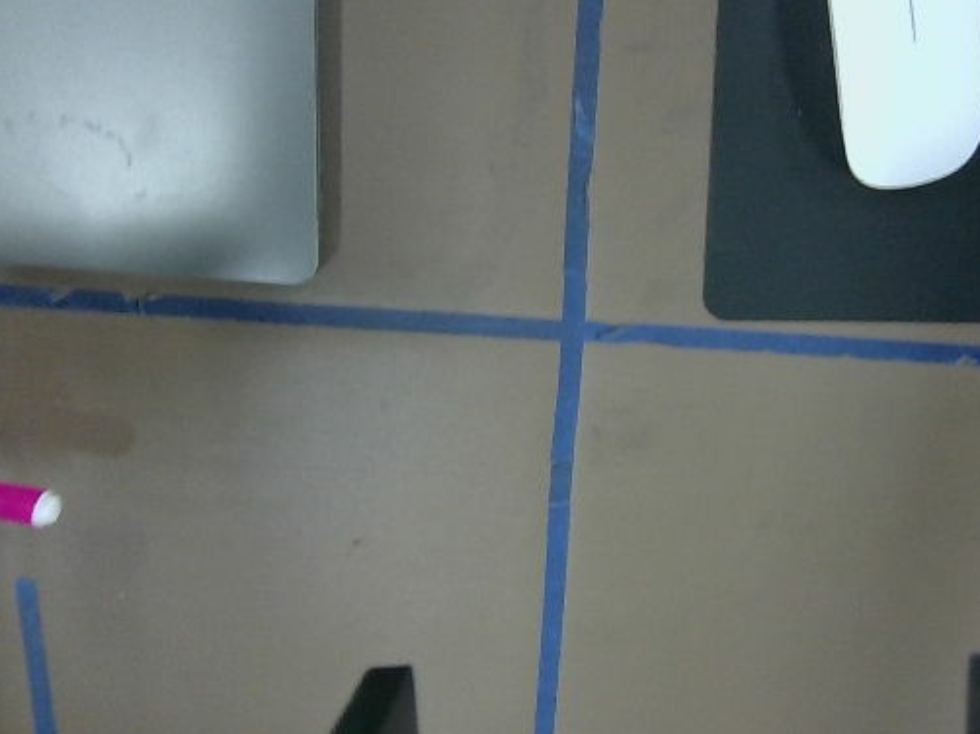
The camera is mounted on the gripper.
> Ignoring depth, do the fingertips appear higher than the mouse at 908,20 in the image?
no
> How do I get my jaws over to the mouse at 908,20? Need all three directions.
9.7 centimetres to the right, 16.2 centimetres up and 20.1 centimetres forward
